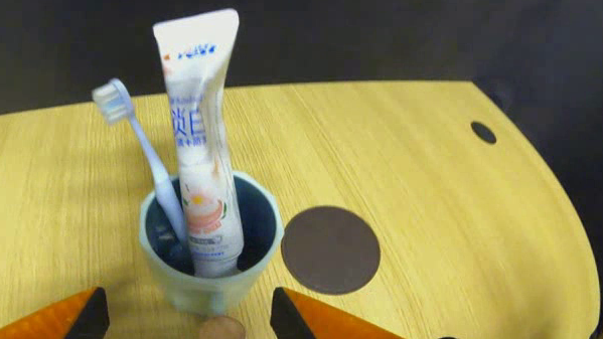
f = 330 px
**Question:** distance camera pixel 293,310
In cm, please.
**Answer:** ~13.1 centimetres.

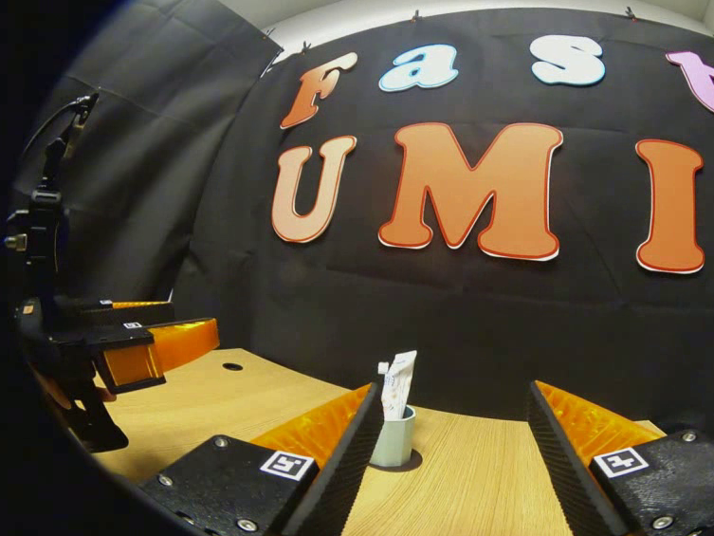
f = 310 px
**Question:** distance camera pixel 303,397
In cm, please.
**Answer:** ~61.5 centimetres.

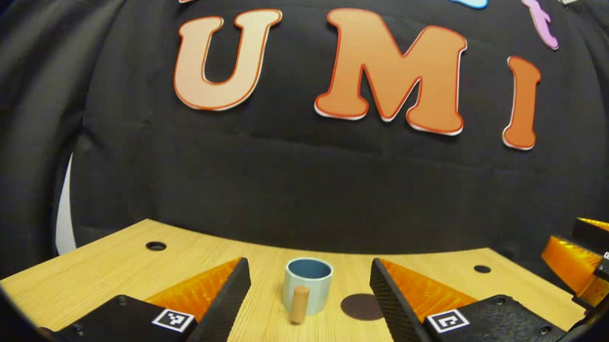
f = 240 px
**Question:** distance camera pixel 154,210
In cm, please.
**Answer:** ~61.7 centimetres.

